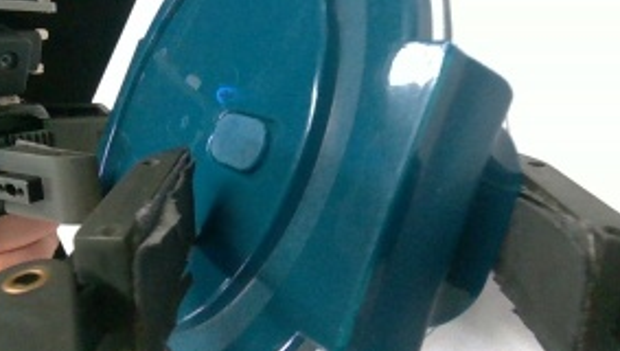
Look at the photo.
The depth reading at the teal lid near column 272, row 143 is 9.4 centimeters.
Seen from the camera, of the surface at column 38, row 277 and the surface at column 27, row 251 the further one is the surface at column 27, row 251.
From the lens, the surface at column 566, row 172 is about 12.6 centimeters away.
